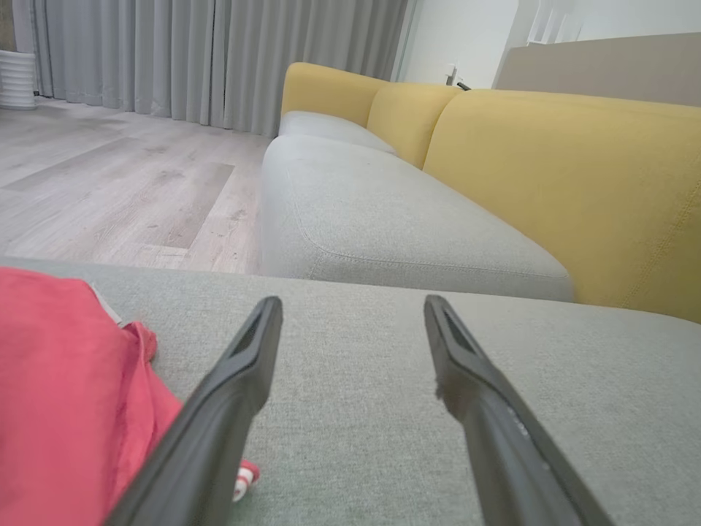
(1) Range to the spot at pixel (222,88)?
Solution: 318.2cm.
(2) Between the spot at pixel (550,96) and the spot at pixel (162,243), what's closest to the camera?
Solution: The spot at pixel (550,96).
(3) Which one is more distant from the lens: the spot at pixel (133,70) or the spot at pixel (32,104)?
Solution: The spot at pixel (133,70).
